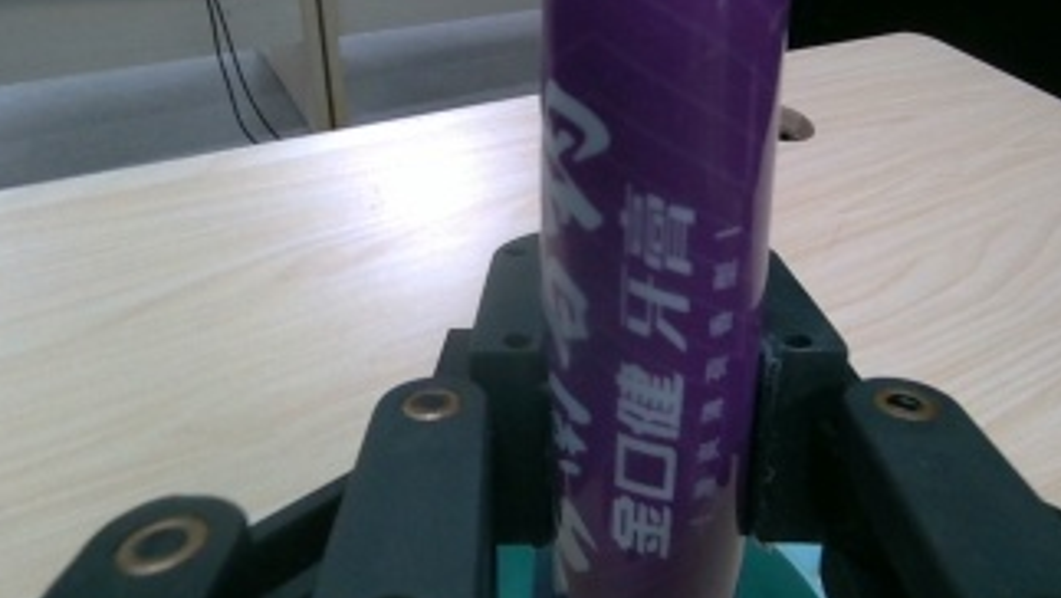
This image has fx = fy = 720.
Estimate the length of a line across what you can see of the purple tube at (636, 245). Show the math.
Physical size ≈ 2.2 cm
Opposite edges: (542, 244), (766, 247)
Size in pixels = √((766 − 542)² + (247 − 244)²) = 224 px
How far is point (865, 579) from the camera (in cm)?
6.8
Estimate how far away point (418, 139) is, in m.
0.41
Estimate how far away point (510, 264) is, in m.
0.10
